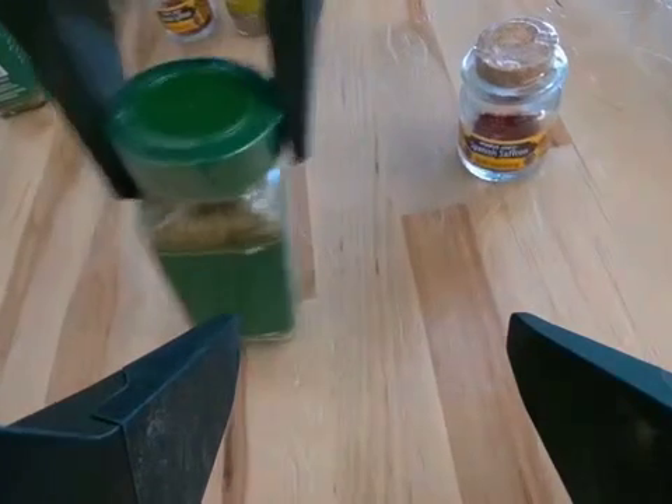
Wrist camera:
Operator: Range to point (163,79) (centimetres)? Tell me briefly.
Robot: The estimated depth of point (163,79) from the camera is 12.0 centimetres.
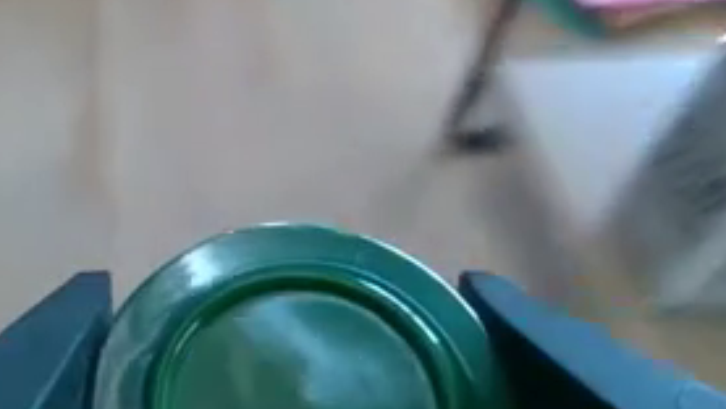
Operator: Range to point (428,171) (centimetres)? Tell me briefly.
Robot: The estimated depth of point (428,171) from the camera is 35.6 centimetres.
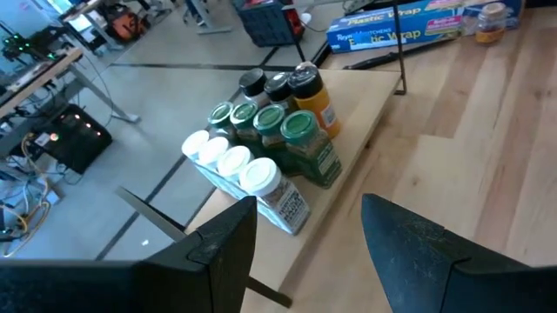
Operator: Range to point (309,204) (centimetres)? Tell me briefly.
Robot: The estimated depth of point (309,204) from the camera is 38.3 centimetres.
